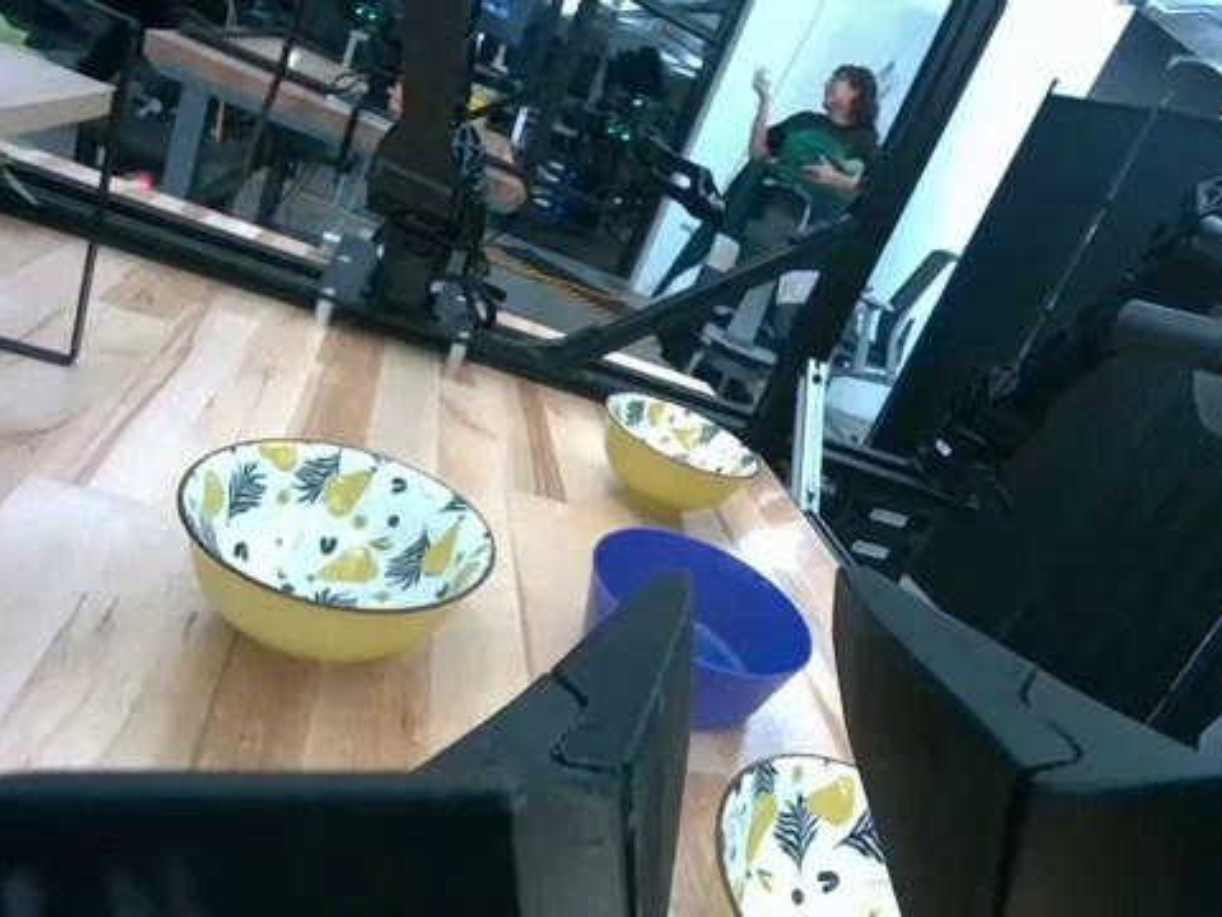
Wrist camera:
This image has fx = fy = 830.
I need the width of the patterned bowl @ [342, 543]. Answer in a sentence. Measured across, the patterned bowl @ [342, 543] comes to 11.5 centimetres.
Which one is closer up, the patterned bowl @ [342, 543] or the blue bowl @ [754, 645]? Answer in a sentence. In the comparison between the patterned bowl @ [342, 543] and the blue bowl @ [754, 645], the closer to the camera is the patterned bowl.
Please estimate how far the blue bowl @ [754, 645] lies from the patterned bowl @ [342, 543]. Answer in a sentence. The distance of the blue bowl @ [754, 645] from the patterned bowl @ [342, 543] is about 22.2 centimetres.
